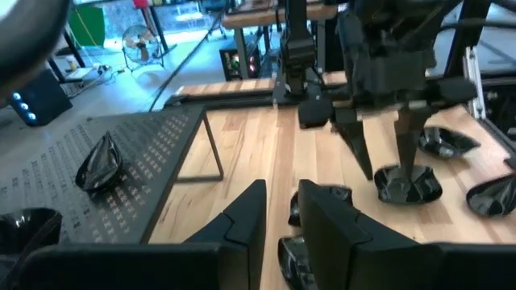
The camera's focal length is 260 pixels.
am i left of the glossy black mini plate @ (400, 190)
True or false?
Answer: True.
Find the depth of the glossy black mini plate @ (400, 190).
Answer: Roughly 15.1 inches.
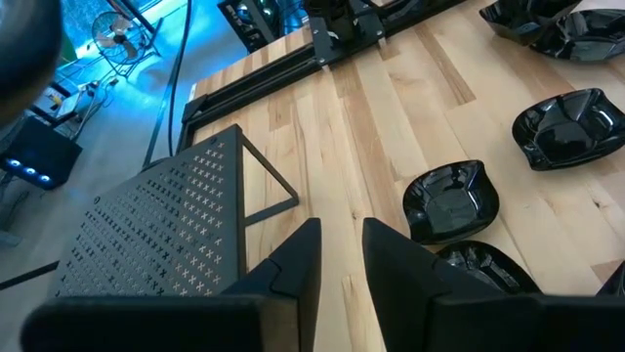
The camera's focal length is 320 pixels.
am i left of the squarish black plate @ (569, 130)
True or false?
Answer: True.
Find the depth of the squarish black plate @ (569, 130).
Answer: Roughly 12.2 inches.
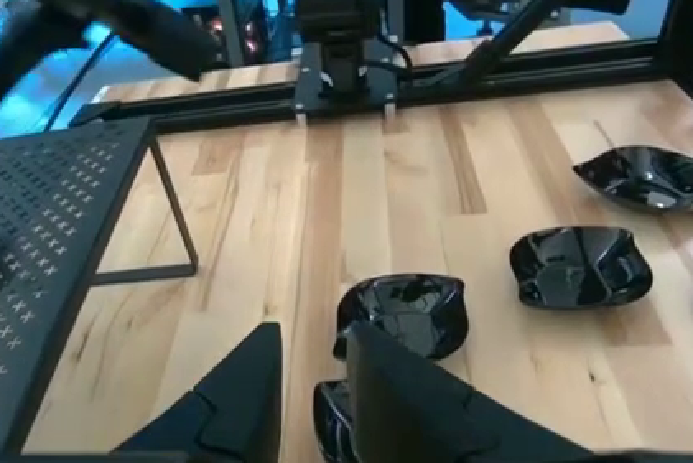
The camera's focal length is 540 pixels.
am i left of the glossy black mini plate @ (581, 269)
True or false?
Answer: True.
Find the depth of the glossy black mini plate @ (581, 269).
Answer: Roughly 15.0 inches.
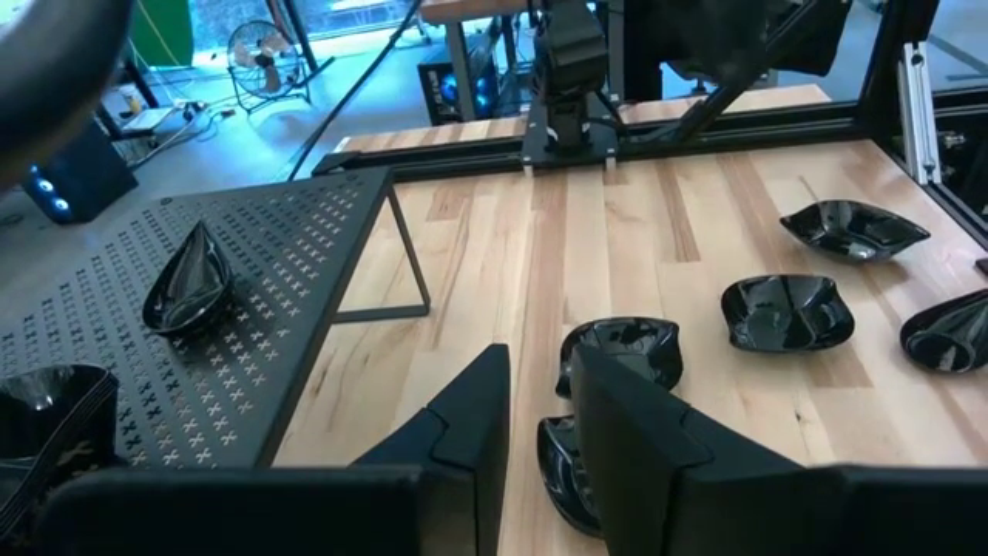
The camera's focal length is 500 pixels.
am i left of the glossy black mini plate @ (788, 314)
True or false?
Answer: True.
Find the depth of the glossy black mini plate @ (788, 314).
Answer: Roughly 15.2 inches.
